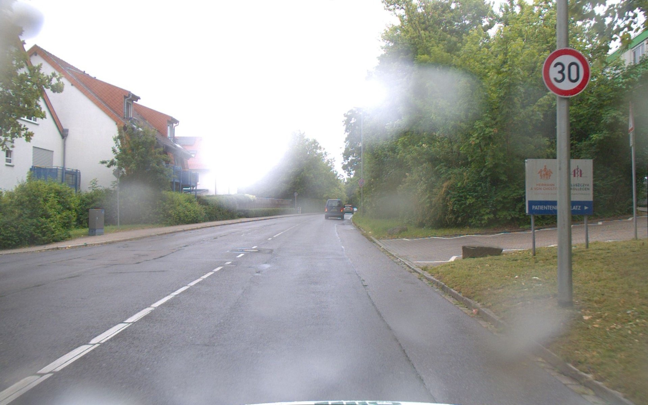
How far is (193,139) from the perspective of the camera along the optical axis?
71823 mm

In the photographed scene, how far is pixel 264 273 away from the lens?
11.8m

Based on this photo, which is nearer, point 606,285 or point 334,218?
point 606,285

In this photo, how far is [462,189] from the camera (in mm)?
21355

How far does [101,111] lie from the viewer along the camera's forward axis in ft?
121

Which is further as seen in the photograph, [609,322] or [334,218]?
[334,218]

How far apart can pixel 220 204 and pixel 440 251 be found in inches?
1274

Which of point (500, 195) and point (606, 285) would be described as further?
point (500, 195)

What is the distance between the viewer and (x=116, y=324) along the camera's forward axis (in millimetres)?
6604

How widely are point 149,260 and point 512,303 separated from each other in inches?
403

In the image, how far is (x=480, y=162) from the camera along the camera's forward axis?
21.1 m

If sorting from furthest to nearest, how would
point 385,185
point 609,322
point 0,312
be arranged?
point 385,185, point 0,312, point 609,322

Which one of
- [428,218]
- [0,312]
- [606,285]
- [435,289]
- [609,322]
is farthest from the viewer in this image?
[428,218]

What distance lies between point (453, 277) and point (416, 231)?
13569 millimetres

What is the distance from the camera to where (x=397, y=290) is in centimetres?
959

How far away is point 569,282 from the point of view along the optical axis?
27.6 ft

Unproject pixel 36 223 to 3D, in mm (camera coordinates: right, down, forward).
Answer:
(-11357, 913, 21150)

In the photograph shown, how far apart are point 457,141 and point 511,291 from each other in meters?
17.1

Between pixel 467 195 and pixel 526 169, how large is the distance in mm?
8636

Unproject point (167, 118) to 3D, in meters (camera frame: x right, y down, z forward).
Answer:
(-14.33, -6.83, 48.19)

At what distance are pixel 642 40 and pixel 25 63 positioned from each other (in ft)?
49.7

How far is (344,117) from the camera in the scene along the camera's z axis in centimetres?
7213

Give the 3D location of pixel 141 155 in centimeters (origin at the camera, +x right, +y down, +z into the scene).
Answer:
(-1125, -251, 3264)
